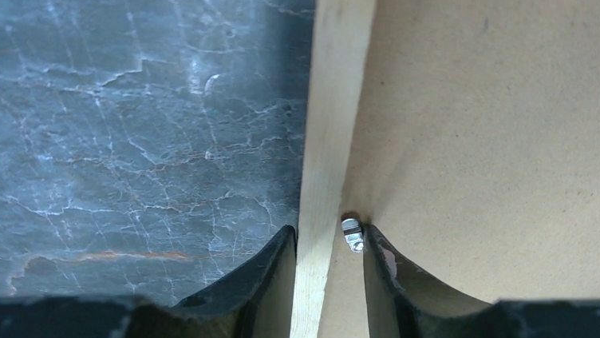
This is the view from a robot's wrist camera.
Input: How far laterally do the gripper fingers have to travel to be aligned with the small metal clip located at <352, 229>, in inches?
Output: Something like 0.4 in to the right.
